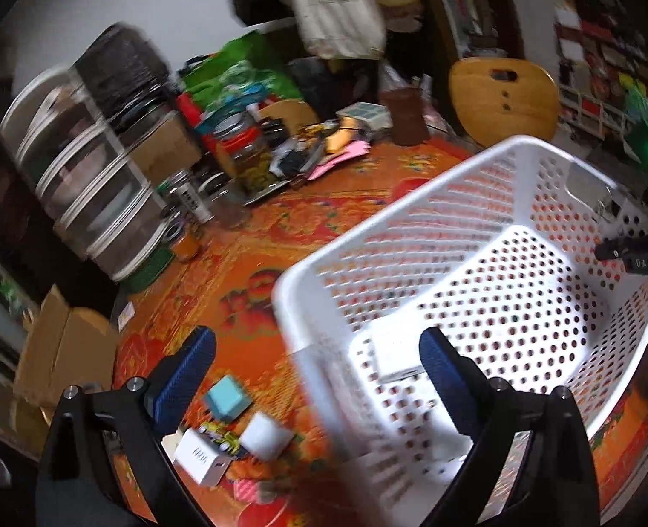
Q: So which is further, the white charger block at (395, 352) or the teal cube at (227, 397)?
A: teal cube
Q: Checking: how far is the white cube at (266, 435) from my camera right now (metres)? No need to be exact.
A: 0.21
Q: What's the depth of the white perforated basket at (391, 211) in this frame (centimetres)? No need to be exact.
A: 21
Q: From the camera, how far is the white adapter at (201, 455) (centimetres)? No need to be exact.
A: 21
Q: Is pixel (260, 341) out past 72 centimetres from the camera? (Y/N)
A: N
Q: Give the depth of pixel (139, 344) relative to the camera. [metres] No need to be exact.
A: 0.42
